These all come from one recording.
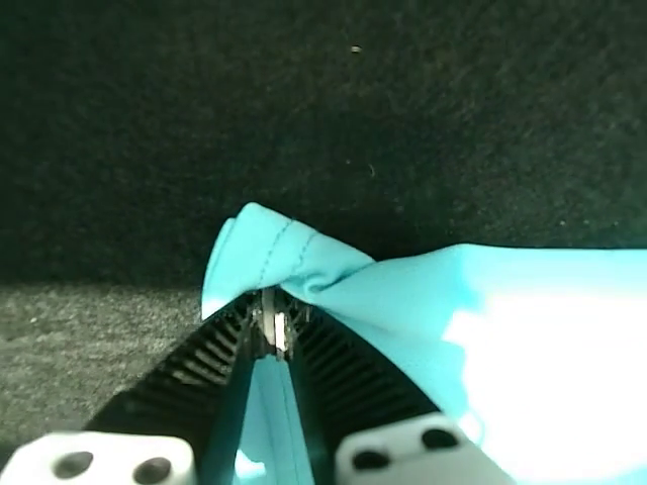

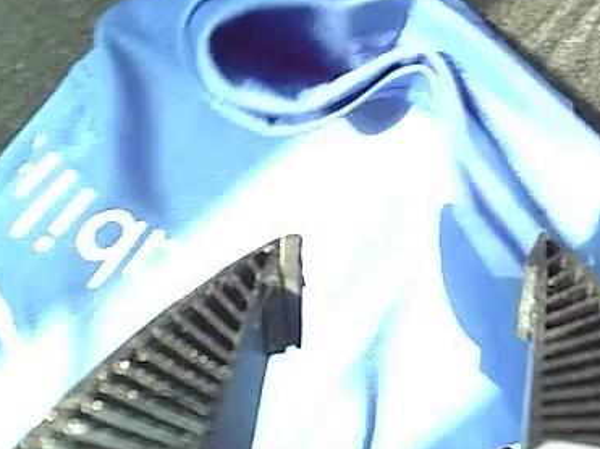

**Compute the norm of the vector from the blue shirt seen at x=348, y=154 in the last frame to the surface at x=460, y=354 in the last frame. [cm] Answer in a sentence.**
The straight-line distance between the blue shirt seen at x=348, y=154 in the last frame and the surface at x=460, y=354 in the last frame is 5.9 centimetres.

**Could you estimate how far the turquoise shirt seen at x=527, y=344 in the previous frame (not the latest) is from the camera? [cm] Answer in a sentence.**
The turquoise shirt seen at x=527, y=344 in the previous frame (not the latest) sits 13.7 centimetres from the camera.

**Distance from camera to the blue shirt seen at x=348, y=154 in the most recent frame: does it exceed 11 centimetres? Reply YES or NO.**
YES

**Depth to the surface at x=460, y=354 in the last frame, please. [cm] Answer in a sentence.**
From the lens, the surface at x=460, y=354 in the last frame is about 18.9 centimetres away.

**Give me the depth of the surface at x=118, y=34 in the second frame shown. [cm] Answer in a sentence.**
The range from the camera to the surface at x=118, y=34 in the second frame shown is 18.2 centimetres.

